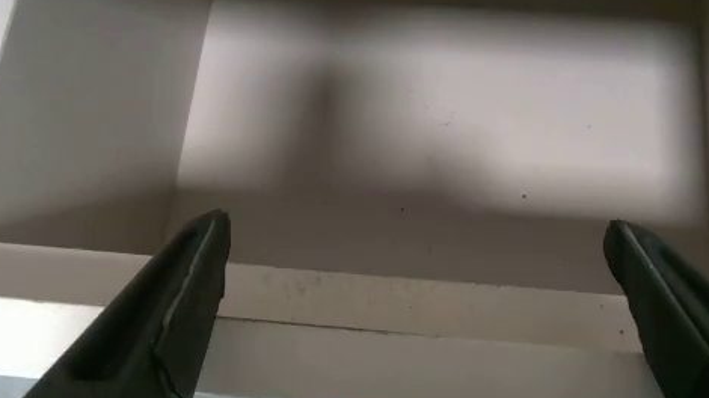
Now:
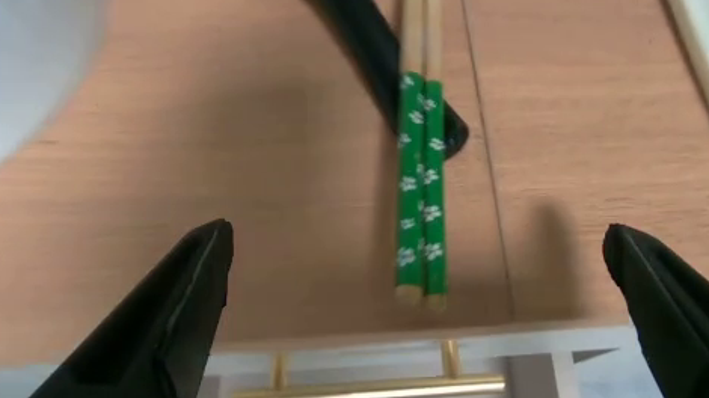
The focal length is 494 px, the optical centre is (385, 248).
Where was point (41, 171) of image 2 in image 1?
out of view
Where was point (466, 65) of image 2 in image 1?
out of view
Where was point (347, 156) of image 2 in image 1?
out of view
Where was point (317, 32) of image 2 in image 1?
out of view
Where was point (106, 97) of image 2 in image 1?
out of view
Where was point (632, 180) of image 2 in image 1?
out of view
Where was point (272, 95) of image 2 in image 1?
out of view
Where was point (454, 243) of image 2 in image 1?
out of view
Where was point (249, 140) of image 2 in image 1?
out of view
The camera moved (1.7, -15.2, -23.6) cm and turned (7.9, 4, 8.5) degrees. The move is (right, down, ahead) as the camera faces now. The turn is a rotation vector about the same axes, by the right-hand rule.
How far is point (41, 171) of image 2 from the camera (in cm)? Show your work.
In image 1: out of view, so can't triangulate
Depth: about 16.6 cm
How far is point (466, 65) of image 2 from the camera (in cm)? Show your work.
In image 1: out of view, so can't triangulate
Depth: about 18.4 cm
